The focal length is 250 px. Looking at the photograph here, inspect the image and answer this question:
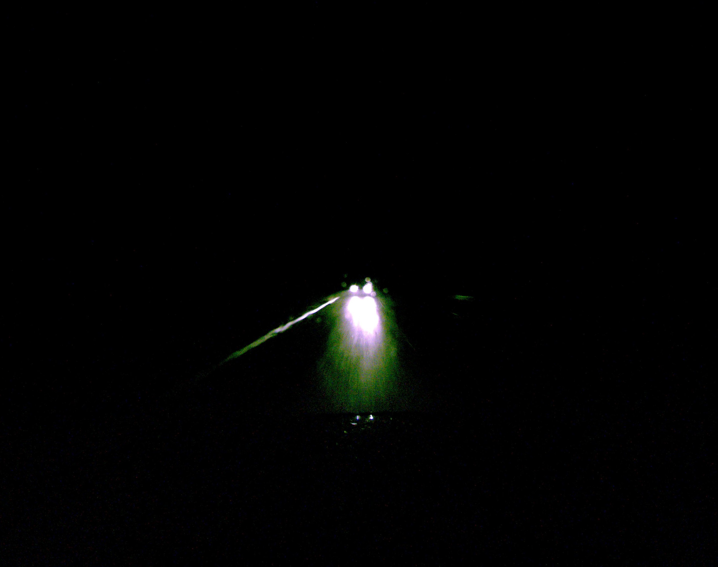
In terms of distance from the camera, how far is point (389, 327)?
9.22 m

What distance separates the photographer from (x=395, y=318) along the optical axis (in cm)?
1138

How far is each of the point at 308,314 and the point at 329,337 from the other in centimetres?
501

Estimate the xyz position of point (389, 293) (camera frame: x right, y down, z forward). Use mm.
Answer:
(3512, 862, 30612)

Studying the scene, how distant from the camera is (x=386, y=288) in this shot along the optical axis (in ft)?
135

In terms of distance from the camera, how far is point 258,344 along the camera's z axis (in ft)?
22.0

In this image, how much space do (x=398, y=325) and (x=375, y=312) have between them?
4337mm

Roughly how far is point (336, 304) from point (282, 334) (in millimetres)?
9973

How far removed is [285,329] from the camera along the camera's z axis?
9032 millimetres

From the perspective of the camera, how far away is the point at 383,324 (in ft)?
32.7

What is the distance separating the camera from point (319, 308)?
15.4 m

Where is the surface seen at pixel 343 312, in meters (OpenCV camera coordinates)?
(-0.94, 1.45, 13.70)

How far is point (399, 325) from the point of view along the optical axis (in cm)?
950

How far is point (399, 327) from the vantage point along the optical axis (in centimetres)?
917

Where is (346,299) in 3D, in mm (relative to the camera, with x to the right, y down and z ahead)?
(-1249, 1223, 23451)

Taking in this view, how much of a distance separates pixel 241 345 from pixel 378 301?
1441 cm
